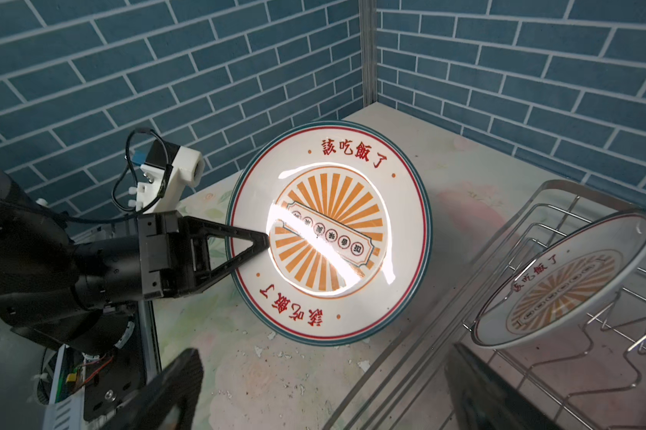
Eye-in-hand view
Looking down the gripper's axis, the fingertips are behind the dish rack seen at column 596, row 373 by 110 millimeters.
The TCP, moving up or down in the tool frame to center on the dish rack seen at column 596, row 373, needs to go 184 millimeters down.
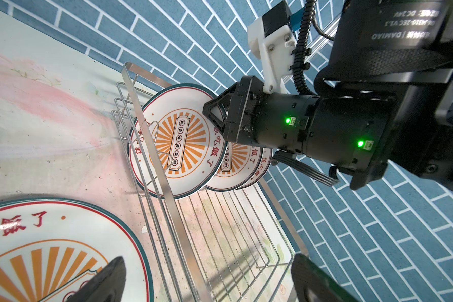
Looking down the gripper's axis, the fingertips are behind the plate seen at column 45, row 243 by 62 millimeters.
